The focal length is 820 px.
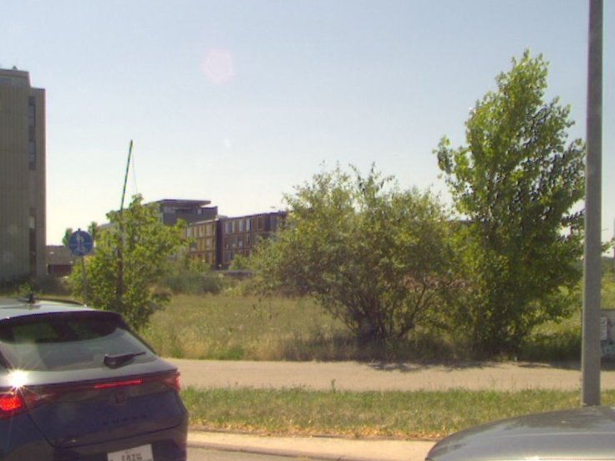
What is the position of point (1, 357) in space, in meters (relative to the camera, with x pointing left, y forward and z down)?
(1.74, 4.58, 0.70)

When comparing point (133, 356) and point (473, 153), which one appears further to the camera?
point (473, 153)

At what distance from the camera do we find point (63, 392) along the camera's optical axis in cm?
453

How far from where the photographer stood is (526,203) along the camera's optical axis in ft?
56.1

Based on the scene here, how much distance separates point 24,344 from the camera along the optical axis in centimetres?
475

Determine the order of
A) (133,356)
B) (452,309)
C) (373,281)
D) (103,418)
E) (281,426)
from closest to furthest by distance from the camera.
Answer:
(103,418), (133,356), (281,426), (373,281), (452,309)

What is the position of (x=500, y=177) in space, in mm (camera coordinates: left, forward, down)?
(-4185, 18077, -1083)

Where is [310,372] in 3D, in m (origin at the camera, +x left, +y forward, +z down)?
(-0.05, 14.92, 2.50)

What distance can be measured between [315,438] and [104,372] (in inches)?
147

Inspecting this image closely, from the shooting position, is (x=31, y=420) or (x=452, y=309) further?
(x=452, y=309)

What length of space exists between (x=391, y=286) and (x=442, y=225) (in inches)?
73.6

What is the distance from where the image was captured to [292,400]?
10707 mm

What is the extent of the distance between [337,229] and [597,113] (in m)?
7.97

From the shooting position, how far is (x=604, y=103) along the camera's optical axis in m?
9.14

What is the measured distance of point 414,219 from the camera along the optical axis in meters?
17.3

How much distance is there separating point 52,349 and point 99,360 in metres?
0.28

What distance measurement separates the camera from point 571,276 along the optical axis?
17342mm

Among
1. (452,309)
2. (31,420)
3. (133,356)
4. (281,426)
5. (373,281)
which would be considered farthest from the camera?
(452,309)

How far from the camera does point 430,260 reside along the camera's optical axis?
17.2 meters

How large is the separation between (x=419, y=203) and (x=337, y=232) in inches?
75.9

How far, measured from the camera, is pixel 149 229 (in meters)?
21.4

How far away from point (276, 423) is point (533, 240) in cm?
1010

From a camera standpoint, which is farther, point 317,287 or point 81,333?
point 317,287
